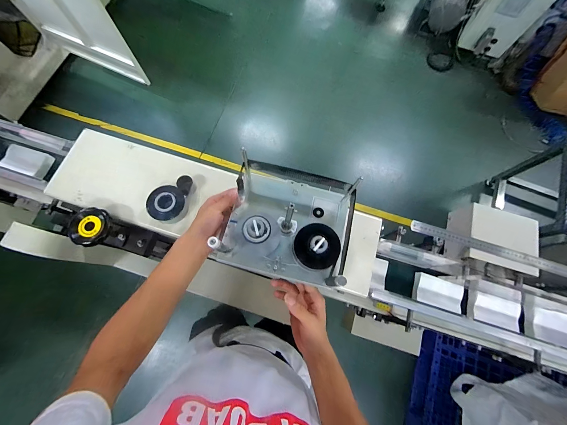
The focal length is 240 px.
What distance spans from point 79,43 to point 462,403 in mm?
3520

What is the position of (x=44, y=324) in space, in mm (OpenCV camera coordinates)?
(-1874, 882, 1914)

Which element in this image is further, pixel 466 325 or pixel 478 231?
pixel 478 231

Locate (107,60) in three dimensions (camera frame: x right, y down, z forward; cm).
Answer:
(-146.2, -126.3, 202.2)

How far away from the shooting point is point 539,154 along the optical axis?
2.00 meters

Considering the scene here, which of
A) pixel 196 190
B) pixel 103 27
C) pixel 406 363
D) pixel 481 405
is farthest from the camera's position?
pixel 103 27

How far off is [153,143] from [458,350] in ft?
8.57

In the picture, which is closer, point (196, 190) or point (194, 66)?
point (196, 190)

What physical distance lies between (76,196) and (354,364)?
1.76 metres

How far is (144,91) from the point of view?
226.3 centimetres

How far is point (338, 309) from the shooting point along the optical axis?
1696 mm

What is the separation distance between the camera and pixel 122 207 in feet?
1.72

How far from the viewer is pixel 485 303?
732mm

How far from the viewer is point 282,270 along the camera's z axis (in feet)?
1.41

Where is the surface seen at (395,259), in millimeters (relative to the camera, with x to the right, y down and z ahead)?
(314, 130, 681)

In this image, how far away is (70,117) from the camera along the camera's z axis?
212.2cm

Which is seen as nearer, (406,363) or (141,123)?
(406,363)

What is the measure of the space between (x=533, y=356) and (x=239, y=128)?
211.0 centimetres

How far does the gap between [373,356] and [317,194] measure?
5.091ft

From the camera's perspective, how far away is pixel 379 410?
1.47 meters

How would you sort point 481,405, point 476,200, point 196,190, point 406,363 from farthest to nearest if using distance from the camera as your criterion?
point 476,200, point 406,363, point 481,405, point 196,190

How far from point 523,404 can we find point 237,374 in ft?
4.08

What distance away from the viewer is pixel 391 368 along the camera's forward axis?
150.3cm
